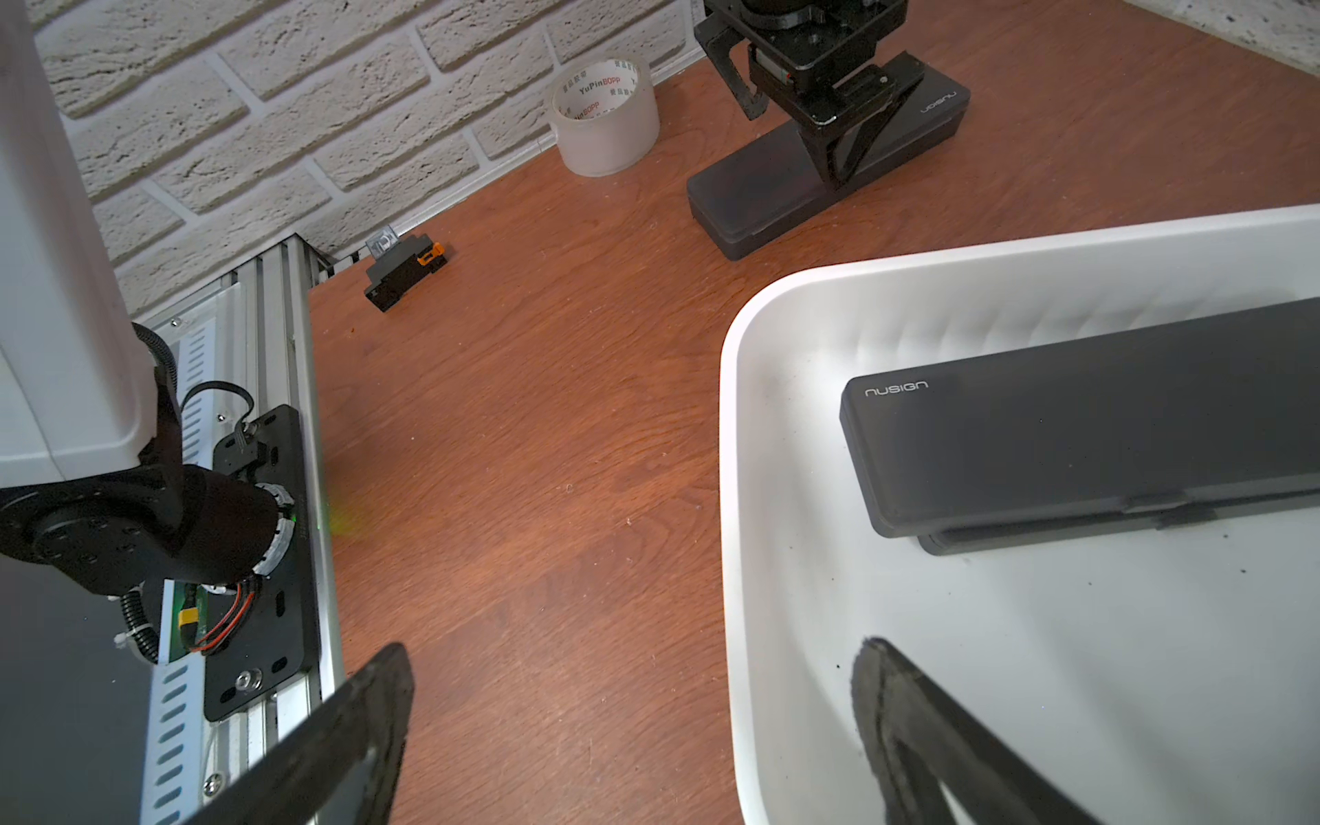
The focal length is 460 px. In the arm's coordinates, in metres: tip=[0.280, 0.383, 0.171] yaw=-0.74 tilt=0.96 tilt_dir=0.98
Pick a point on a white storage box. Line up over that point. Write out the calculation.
White storage box: at (729, 399)
Where the gripper would land: (705, 668)
Gap right in the picture ≈ 0.023 m
Gap up in the picture ≈ 0.104 m
Picture right, in the arm's axes = (cos(yaw), sin(yaw)) = (cos(-0.74), sin(-0.74)) = (0.738, -0.674)
Picture up, in the arm's axes = (-sin(yaw), cos(yaw)) = (0.674, 0.738)
Move = gap right · picture right + gap up · picture up = 0.023 · (0.738, -0.674) + 0.104 · (0.674, 0.738) = (0.087, 0.061) m
Target = tip + move = (0.280, 0.383) + (0.087, 0.061) = (0.367, 0.444) m
Distance to move = √(0.087² + 0.061²) = 0.106 m
Lined up to begin with (within 0.02 m)? 0.106 ≥ 0.02, so no
